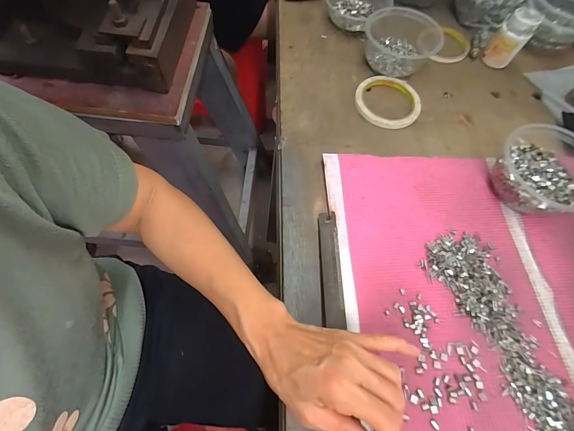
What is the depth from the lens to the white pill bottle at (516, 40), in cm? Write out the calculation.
Edges: (534, 8), (488, 66)
True size across the line of sight ≈ 12.1 cm
Apparent size = √((534 − 488)² + (66 − 8)²) = 74 px
Focal length ≈ 330 px
Distance = focal length × true size / apparent size = 330 × 12.1 / 74 = 54.0 cm
